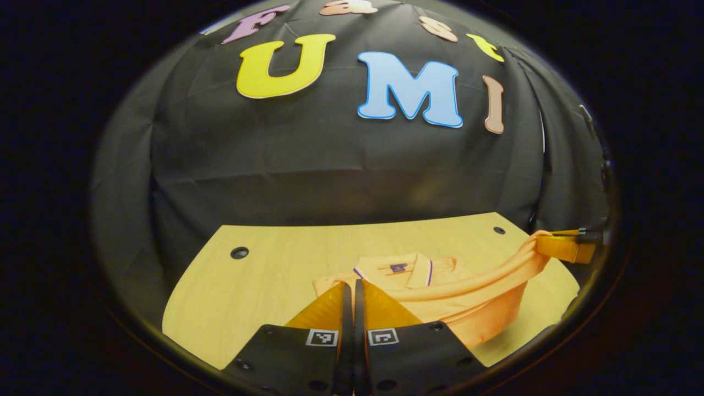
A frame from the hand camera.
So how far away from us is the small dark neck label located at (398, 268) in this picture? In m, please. The depth is 0.363 m.
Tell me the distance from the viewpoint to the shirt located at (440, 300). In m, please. 0.254 m, roughly.
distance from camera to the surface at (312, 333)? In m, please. Maybe 0.061 m.
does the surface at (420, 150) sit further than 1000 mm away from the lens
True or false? False
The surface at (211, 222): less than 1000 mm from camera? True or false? True
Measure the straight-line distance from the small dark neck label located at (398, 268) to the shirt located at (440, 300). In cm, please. Around 13.2 cm.
